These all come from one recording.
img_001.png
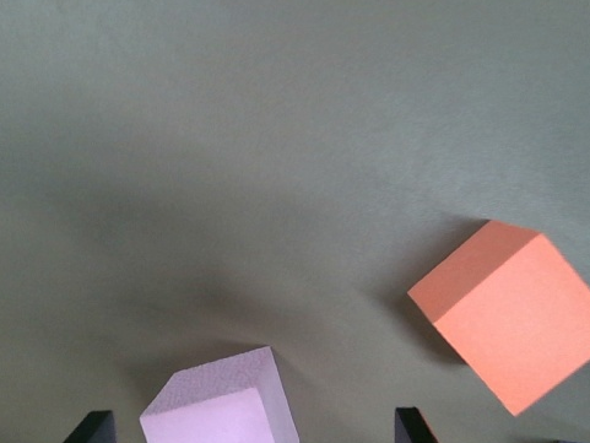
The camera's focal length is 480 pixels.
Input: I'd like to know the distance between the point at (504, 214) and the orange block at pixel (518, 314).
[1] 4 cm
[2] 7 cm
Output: [2]
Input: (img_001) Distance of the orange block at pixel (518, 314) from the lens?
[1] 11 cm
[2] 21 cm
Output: [2]
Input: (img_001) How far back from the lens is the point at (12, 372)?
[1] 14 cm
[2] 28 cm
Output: [2]
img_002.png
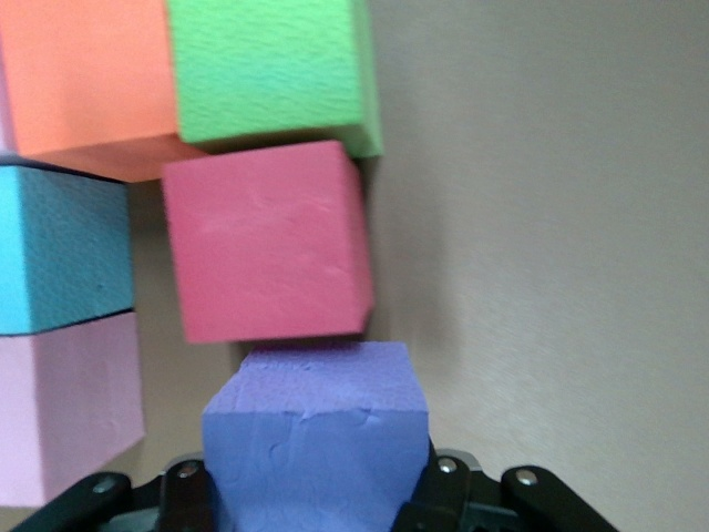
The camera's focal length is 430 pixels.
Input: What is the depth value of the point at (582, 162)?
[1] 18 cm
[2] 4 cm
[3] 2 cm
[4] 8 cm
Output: [1]
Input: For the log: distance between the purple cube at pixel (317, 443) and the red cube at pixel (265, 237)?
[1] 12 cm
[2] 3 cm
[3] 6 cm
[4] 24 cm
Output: [3]
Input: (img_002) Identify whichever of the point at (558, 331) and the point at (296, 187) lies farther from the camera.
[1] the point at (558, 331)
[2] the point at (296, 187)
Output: [1]
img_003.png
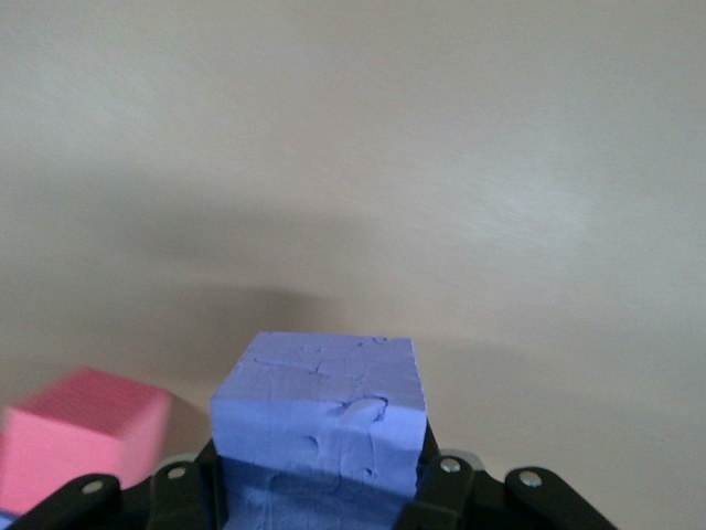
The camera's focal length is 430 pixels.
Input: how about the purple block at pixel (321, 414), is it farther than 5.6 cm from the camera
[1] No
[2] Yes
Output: [2]
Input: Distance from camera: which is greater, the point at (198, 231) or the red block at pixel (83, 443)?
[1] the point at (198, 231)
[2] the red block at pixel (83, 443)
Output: [1]
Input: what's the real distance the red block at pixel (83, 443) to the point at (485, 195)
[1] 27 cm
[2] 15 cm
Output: [1]
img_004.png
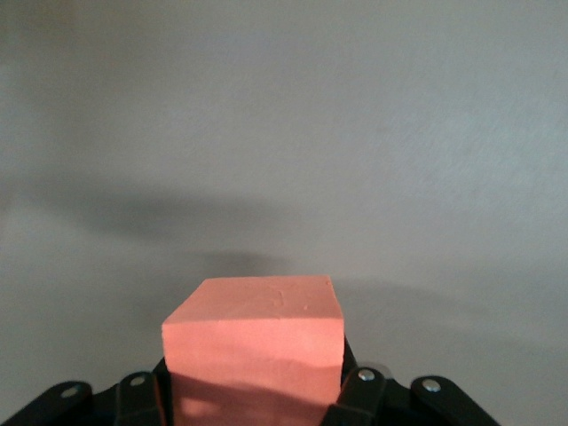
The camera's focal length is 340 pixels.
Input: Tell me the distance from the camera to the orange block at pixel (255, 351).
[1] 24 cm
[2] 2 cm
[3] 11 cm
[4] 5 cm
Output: [3]
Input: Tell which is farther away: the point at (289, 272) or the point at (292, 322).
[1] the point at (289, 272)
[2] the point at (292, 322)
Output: [1]
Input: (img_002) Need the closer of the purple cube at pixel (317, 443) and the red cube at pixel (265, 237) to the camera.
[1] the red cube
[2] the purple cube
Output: [2]
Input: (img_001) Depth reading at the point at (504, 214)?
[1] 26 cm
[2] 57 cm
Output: [1]
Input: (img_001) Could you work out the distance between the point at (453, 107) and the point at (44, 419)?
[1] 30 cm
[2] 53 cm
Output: [1]
